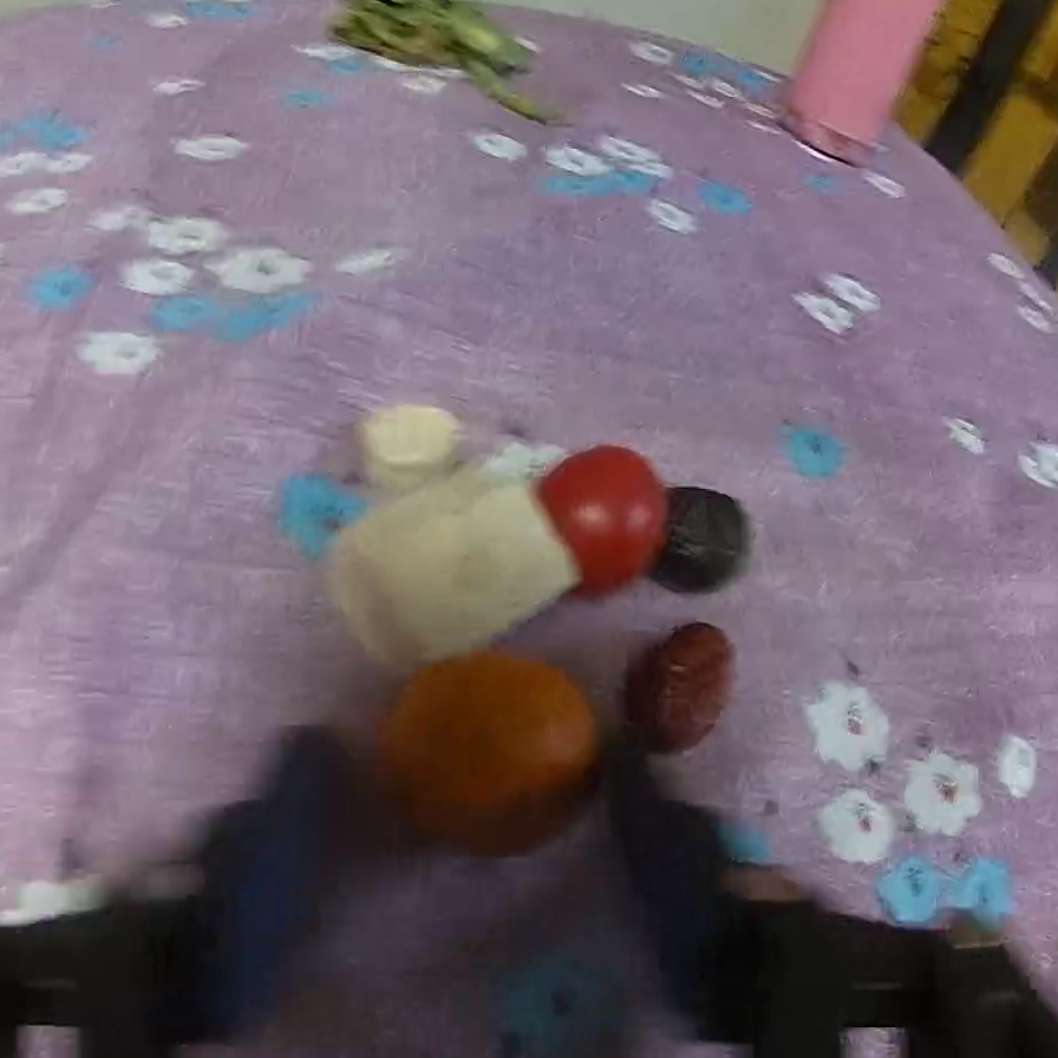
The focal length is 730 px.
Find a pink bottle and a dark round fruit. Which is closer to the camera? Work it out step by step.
Pink bottle: pixel (860, 21), depth ≈ 27.6 cm
Dark round fruit: pixel (709, 534), depth ≈ 15.0 cm
Compare the depths: 15.0 < 27.6
Answer: dark round fruit
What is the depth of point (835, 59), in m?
0.303
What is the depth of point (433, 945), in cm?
11.3
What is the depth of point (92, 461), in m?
0.152
